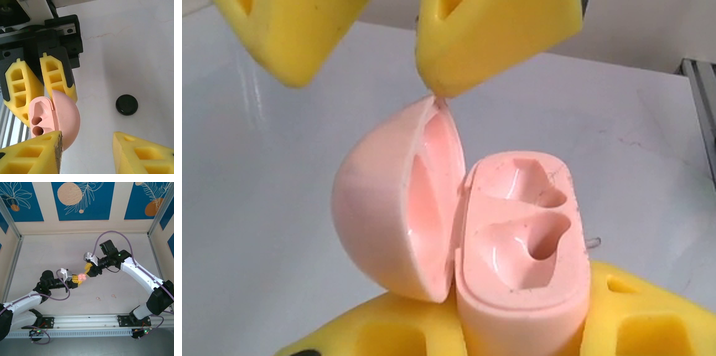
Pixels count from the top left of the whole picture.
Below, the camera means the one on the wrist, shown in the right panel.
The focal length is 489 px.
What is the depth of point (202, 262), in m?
0.331
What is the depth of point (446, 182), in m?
0.085
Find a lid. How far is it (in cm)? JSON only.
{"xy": [397, 201], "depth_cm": 6.7}
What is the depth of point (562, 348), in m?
0.068
